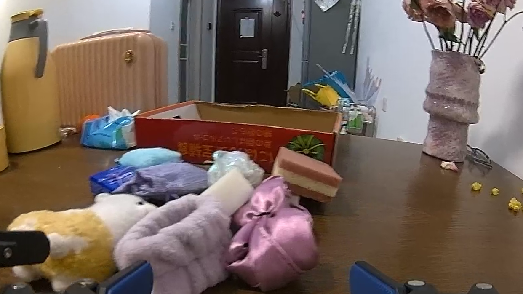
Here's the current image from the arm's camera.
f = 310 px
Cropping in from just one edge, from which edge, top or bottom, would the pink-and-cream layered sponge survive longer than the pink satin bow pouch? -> Bottom.
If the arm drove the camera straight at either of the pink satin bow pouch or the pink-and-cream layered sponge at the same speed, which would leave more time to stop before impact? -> The pink-and-cream layered sponge.
